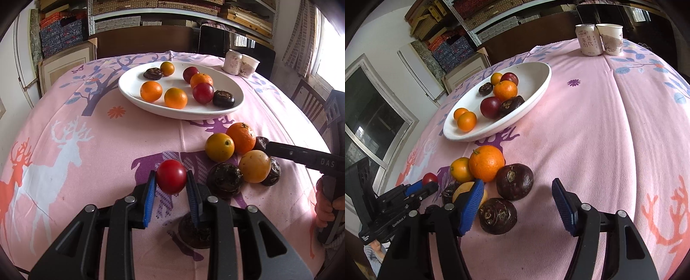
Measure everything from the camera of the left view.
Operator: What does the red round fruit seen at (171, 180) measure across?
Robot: roughly 2.6 centimetres
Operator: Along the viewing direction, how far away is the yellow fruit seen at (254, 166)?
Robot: roughly 12.5 centimetres
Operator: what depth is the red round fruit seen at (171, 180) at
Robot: roughly 10.6 centimetres
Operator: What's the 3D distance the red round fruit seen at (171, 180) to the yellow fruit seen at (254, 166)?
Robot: roughly 9.5 centimetres
